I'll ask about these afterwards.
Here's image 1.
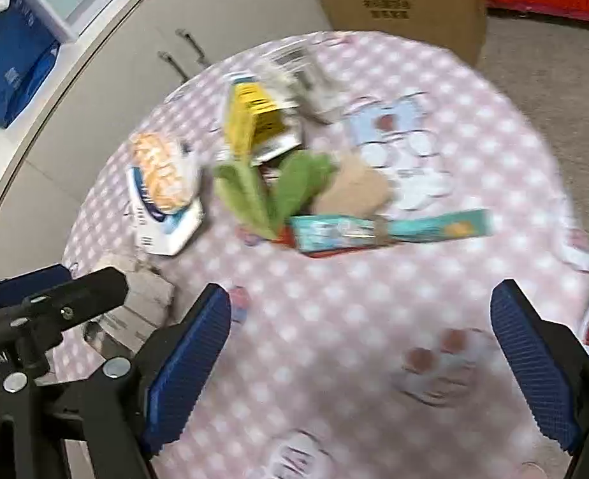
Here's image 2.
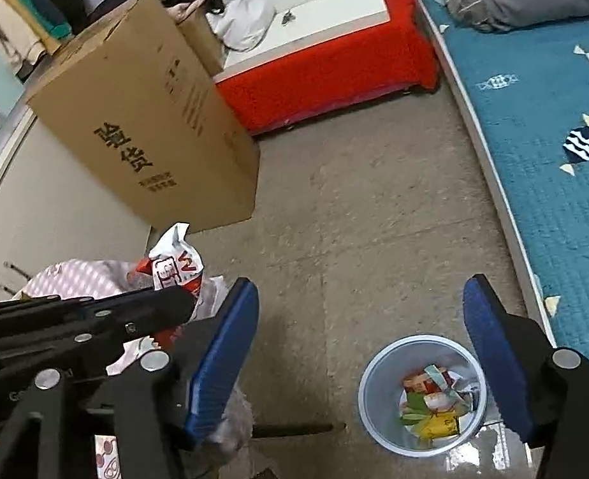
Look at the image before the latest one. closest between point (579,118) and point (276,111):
point (276,111)
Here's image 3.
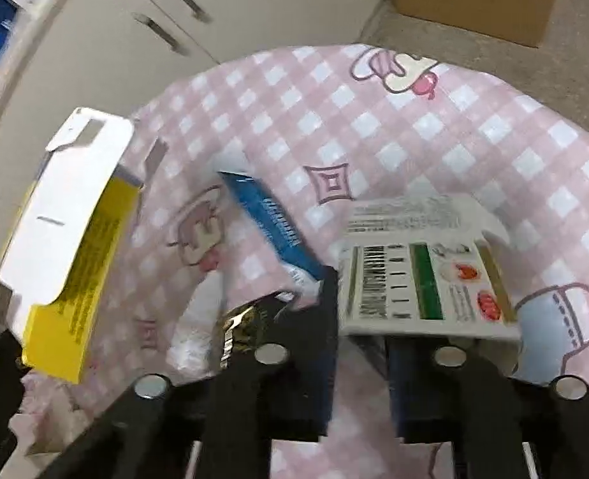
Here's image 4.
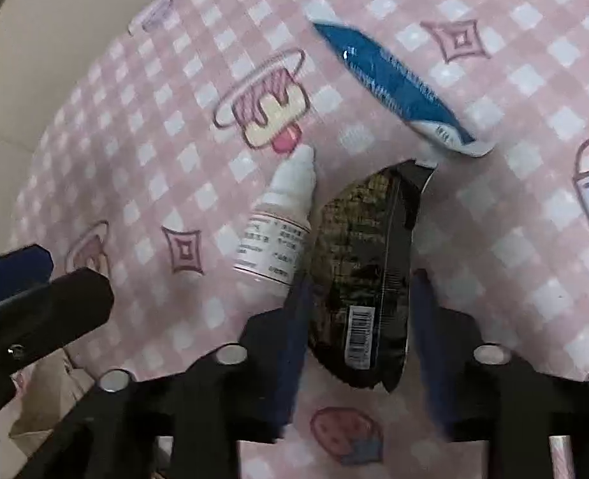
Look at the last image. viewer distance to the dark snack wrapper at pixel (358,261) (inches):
4.9
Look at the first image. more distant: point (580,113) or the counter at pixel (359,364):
point (580,113)
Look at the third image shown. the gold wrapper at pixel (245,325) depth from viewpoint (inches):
7.3
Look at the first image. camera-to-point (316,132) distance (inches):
14.2
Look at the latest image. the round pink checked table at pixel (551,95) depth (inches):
4.8
